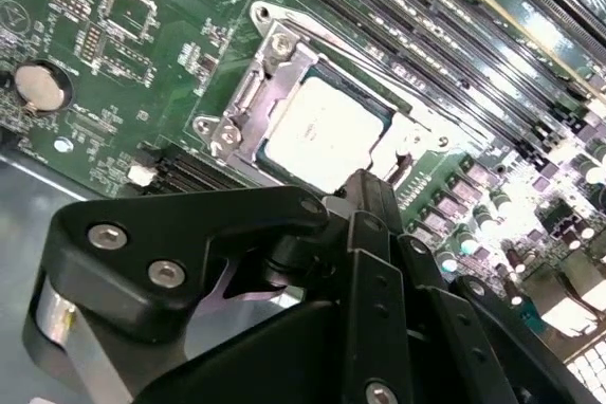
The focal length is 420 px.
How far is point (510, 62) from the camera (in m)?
0.173
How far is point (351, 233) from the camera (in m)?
0.113
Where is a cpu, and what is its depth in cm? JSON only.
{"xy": [316, 131], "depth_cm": 18.4}
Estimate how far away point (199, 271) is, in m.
0.077
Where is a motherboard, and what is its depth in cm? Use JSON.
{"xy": [115, 46], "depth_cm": 17.6}
